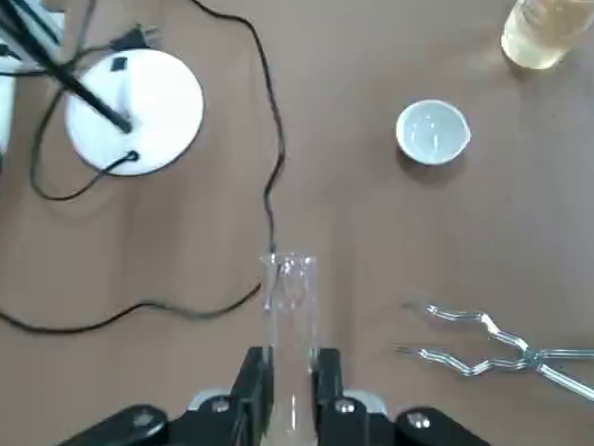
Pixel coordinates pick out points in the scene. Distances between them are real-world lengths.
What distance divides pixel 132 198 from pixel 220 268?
11.6 centimetres

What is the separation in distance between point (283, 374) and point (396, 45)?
419 millimetres

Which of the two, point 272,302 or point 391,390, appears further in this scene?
point 391,390

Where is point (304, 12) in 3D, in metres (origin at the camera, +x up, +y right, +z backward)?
(0.231, 0.009, -0.484)

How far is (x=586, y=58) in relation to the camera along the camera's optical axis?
440mm

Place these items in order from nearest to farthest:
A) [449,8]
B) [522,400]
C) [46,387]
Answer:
[522,400]
[46,387]
[449,8]

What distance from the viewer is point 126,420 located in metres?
0.103

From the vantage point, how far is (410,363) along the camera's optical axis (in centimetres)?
37.6

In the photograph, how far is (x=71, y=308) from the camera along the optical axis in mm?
416

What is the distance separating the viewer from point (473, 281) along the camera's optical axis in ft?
1.279

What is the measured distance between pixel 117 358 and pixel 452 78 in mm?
425

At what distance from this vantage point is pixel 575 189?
0.405 metres

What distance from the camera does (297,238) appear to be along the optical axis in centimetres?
41.5

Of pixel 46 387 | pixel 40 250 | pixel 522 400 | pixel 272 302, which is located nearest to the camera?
pixel 272 302

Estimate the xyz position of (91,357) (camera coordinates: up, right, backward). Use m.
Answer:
(-0.122, -0.186, -0.402)

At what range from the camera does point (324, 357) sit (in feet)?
0.459

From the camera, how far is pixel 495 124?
42.9 centimetres

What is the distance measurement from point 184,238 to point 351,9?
0.306 m

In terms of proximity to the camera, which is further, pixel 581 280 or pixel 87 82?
pixel 87 82

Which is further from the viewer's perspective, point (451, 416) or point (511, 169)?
point (511, 169)

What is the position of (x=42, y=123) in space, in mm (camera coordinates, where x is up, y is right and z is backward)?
(104, -266, -470)

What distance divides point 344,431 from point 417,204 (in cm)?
34.1

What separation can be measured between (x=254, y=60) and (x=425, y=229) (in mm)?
254
